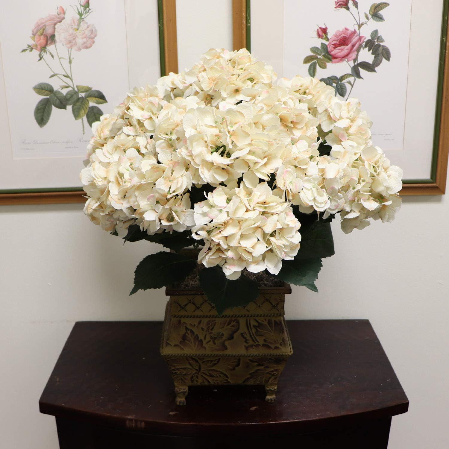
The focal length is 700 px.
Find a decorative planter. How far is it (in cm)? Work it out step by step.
Pixel: (225, 341)
Edges: (161, 343), (289, 339)
Apparent span = √((289 - 161)² + (343 - 339)²) = 128 px
Real span ≈ 22.4 cm
Distance = focal length · real span / apparent span = 700 · 22.4 / 128 = 122.5 cm
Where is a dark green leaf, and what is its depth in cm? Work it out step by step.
Pixel: (160, 238)
Edges: (126, 234), (193, 241)
Apparent span = √((193 - 126)² + (241 - 234)²) = 67 px
Real span ≈ 11.1 cm
Distance = focal length · real span / apparent span = 700 · 11.1 / 67 = 116.0 cm
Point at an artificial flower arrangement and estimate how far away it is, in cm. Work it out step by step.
Pixel: (235, 174)
Edges: (80, 177), (401, 172)
Apparent span = √((401 - 80)² + (177 - 172)²) = 321 px
Real span ≈ 49.6 cm
Distance = focal length · real span / apparent span = 700 · 49.6 / 321 = 108.2 cm
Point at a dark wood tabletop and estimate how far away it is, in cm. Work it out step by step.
Pixel: (147, 395)
Edges: (47, 384), (400, 384)
Apparent span = 400 - 47 = 353 px
Real span ≈ 66.6 cm
Distance = focal length · real span / apparent span = 700 · 66.6 / 353 = 132.1 cm
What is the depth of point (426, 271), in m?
1.575
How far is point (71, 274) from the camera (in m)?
1.583
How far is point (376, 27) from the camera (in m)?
1.432
